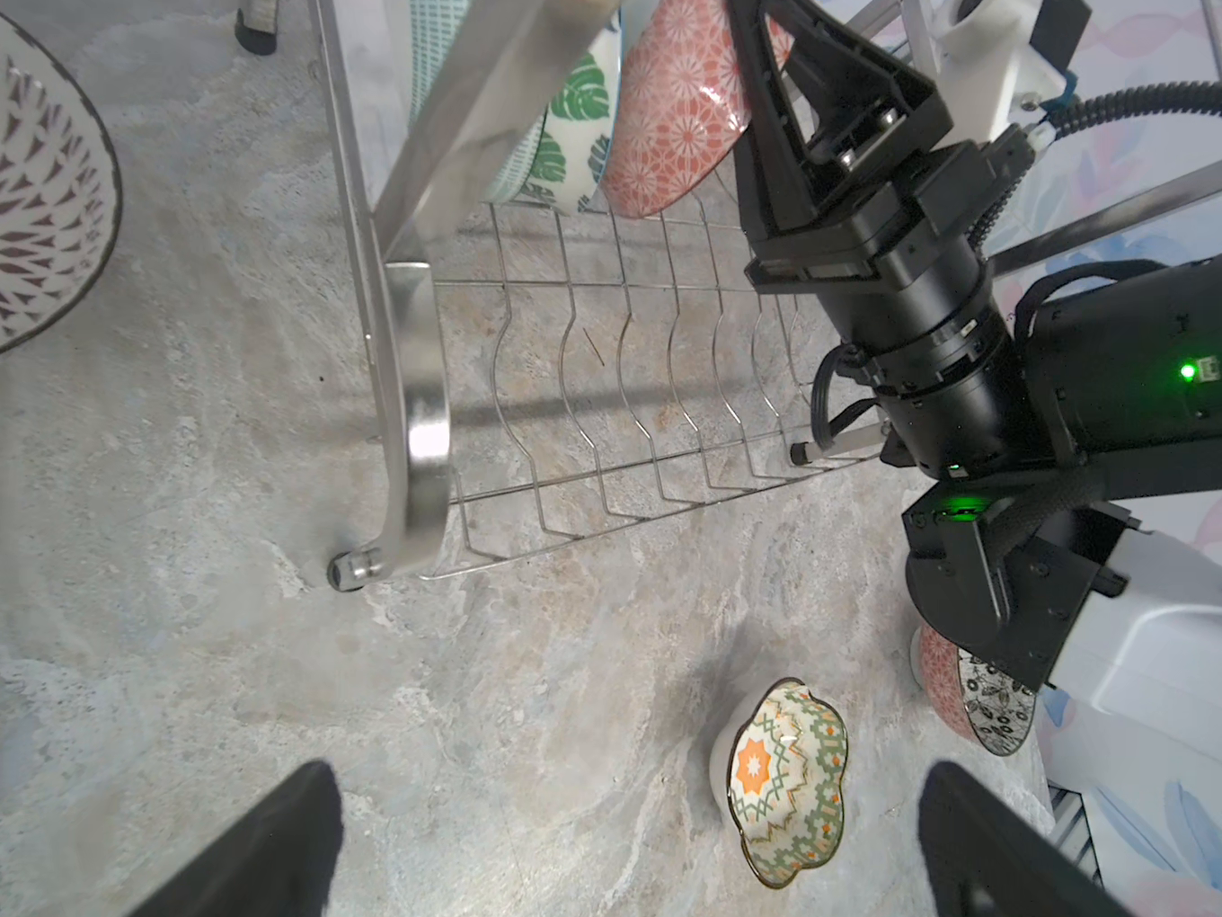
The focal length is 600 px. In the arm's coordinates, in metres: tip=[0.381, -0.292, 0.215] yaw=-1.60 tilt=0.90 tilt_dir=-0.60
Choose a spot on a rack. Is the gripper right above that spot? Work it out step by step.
Rack: pixel (415, 415)
Where the gripper would land: (359, 681)
Error right in the picture ≈ -0.024 m, after correcting for the viewing angle (in raw pixels, the point is right of the landing spot)
Error up in the picture ≈ 0.067 m
Picture right, in the arm's axes = (cos(yaw), sin(yaw)) = (cos(-1.60), sin(-1.60)) = (-0.029, -1.000)
Picture up, in the arm's axes = (-sin(yaw), cos(yaw)) = (1.000, -0.029)
Move = error right × picture right + error up × picture up = -0.024 × (-0.029, -1.000) + 0.067 × (1.000, -0.029) = (0.068, 0.022) m
Goal = tip + move = (0.381, -0.292) + (0.068, 0.022) = (0.449, -0.270) m
Distance to move = √(0.068² + 0.022²) = 0.071 m
Lined up (within 0.02 m)? 0.071 ≥ 0.02, so no
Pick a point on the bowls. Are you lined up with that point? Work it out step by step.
Bowls: pixel (676, 89)
Where the gripper would land: (359, 681)
Error right in the picture ≈ 0.054 m
Error up in the picture ≈ 0.194 m
Picture right, in the arm's axes = (cos(yaw), sin(yaw)) = (cos(-1.60), sin(-1.60)) = (-0.029, -1.000)
Picture up, in the arm's axes = (-sin(yaw), cos(yaw)) = (1.000, -0.029)
Move = error right × picture right + error up × picture up = 0.054 × (-0.029, -1.000) + 0.194 × (1.000, -0.029) = (0.192, -0.060) m
Goal = tip + move = (0.381, -0.292) + (0.192, -0.060) = (0.573, -0.352) m
Distance to move = √(0.192² + (-0.060)²) = 0.201 m
Lined up (within 0.02 m)? 0.201 ≥ 0.02, so no
